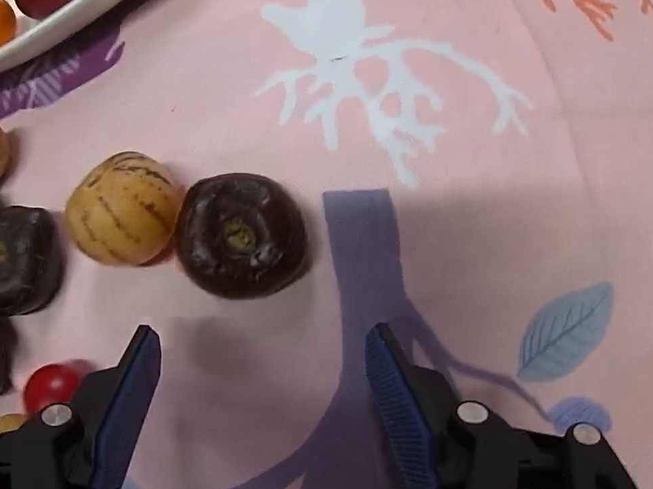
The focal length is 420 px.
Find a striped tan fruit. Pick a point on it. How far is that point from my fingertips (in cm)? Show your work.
Where the fingertips would meet: at (269, 342), depth ≈ 12.9 cm
Striped tan fruit: at (122, 209), depth ≈ 12.5 cm
Forward = object depth − fingertip depth = 12.5 − 12.9 = -0.4 cm
Right of the fingertips ≈ -4.6 cm
Down from the fingertips ≈ -4.3 cm
Total distance = √(forward² + right² + down²) = √((-0.4)² + (-4.6)² + (-4.3)²) = 6.3 cm
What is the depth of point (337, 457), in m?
0.120
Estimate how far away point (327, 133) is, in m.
0.152
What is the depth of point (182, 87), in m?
0.173
